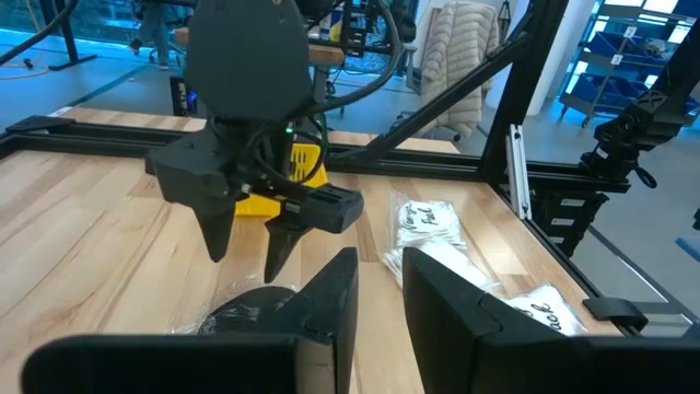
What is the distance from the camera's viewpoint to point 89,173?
472mm

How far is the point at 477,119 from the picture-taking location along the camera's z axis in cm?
287.1

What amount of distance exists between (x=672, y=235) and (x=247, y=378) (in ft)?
9.98

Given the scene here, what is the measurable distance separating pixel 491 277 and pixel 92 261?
16.27 inches

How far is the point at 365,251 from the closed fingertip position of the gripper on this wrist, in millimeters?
303

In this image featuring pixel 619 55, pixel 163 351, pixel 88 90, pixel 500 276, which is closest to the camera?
pixel 163 351

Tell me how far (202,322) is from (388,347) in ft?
0.52

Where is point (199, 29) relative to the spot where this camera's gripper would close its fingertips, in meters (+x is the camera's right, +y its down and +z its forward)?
(-0.084, -0.102, 0.061)

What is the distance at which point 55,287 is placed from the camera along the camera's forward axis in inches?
12.05

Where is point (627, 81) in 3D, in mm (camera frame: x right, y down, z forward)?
(2894, -1250, 3687)

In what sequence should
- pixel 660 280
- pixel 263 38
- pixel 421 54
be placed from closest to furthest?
pixel 263 38 < pixel 660 280 < pixel 421 54

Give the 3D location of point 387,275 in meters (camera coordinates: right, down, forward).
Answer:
(0.038, 0.080, 0.378)

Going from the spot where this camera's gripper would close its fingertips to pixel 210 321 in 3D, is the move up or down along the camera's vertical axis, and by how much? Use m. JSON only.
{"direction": "down", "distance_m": 0.082}

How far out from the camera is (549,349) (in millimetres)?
41

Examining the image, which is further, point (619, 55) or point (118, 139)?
point (619, 55)

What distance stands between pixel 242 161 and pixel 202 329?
156 mm

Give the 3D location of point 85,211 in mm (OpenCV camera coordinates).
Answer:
(-304, 13, 400)

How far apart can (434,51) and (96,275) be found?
8.836 ft

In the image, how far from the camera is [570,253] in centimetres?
69.8

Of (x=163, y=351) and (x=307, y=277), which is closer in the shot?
(x=163, y=351)

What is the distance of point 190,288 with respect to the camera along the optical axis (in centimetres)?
32.7

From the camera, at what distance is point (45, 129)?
525mm

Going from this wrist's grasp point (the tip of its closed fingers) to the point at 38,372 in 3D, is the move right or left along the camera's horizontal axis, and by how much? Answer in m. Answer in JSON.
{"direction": "left", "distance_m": 0.040}

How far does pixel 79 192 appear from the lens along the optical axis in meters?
0.43

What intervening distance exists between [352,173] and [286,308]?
51.4cm

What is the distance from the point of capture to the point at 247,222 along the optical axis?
16.75 inches

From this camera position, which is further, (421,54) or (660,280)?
(421,54)
